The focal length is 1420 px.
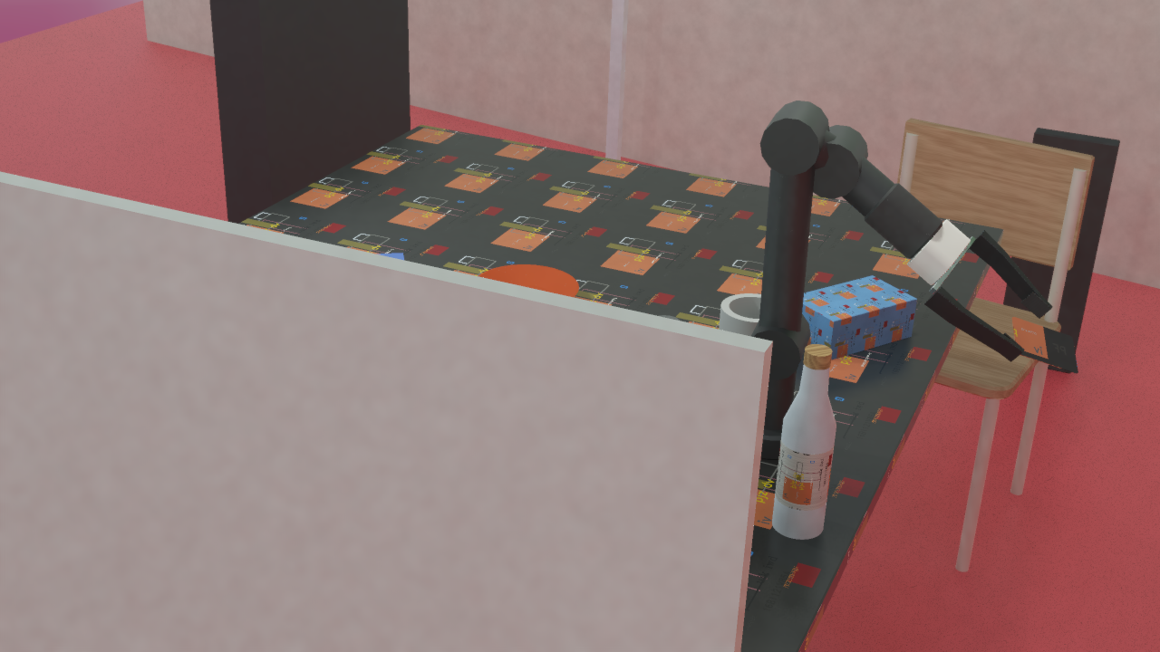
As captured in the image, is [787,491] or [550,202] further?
[550,202]

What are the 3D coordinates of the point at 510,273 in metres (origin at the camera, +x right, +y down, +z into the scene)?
(-0.110, -0.083, 2.247)

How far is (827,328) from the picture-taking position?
2.03 metres

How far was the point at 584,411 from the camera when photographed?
1.09m

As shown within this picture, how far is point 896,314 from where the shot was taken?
208.6cm

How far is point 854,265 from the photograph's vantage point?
2361mm

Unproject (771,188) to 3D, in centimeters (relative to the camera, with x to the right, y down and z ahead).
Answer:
(22.6, -16.2, 166.9)

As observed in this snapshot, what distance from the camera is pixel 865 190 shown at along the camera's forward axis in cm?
165.6

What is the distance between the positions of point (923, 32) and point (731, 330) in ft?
9.52

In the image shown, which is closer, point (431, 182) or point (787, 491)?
point (787, 491)

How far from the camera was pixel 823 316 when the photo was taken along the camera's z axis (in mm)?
2035

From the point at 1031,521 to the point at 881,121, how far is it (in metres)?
1.93

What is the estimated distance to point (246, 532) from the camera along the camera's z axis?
4.262 ft

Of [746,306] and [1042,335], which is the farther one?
[746,306]

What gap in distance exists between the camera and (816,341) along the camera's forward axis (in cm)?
206.0

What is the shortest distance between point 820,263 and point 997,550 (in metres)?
1.15

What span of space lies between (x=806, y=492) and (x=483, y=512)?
0.55 metres
